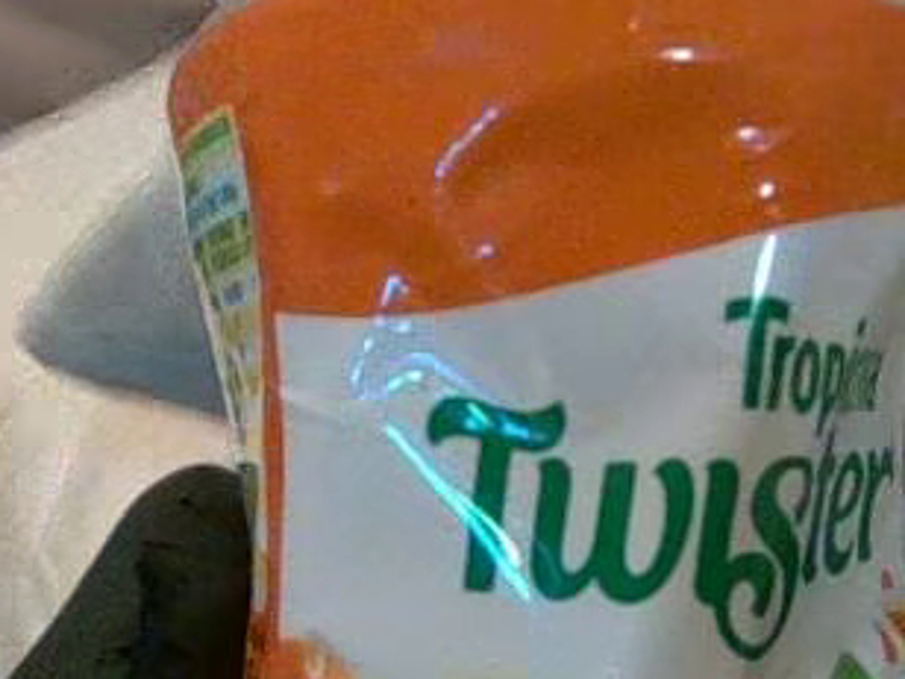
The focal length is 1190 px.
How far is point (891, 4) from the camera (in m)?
0.07
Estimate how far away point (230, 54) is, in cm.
7.1
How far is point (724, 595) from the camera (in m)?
0.06
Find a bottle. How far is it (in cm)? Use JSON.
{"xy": [574, 101], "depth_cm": 6.3}
